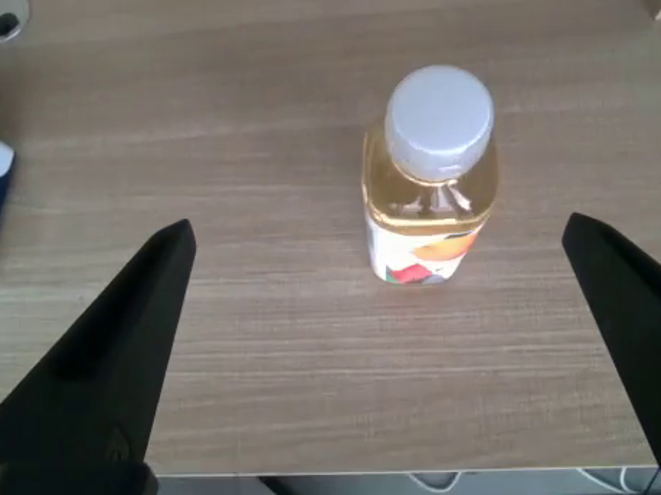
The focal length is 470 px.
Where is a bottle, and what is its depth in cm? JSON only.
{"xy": [434, 187], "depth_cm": 19.9}
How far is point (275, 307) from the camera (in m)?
0.34
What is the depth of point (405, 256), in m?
0.26
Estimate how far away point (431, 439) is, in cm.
31.4
